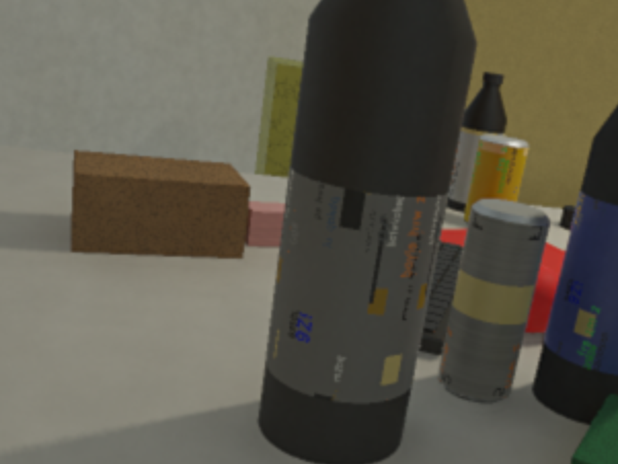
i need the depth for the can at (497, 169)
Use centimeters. 98
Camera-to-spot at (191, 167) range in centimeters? 77
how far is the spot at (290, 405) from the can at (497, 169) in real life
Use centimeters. 65
